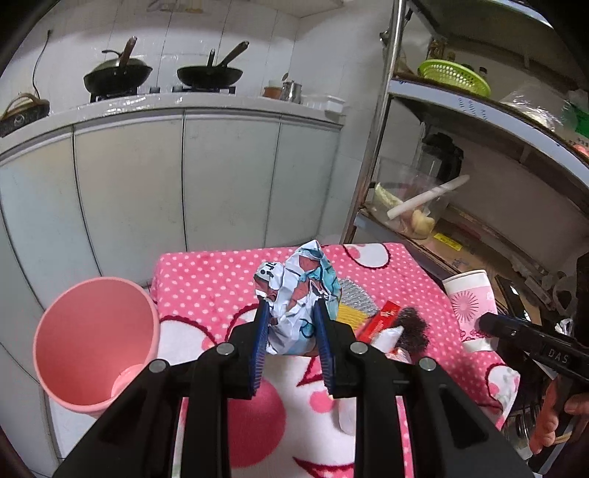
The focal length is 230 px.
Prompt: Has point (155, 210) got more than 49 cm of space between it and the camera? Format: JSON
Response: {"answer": true}

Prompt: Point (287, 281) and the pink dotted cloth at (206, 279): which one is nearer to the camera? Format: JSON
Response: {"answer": "point (287, 281)"}

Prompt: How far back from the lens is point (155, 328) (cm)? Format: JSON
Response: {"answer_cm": 22.3}

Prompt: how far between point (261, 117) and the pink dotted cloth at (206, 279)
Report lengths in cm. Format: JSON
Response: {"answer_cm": 69.8}

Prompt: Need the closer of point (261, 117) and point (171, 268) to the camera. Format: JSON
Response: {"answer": "point (171, 268)"}

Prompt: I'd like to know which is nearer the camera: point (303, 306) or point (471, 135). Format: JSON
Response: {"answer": "point (303, 306)"}

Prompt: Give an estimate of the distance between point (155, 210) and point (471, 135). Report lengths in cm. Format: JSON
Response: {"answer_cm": 116.4}

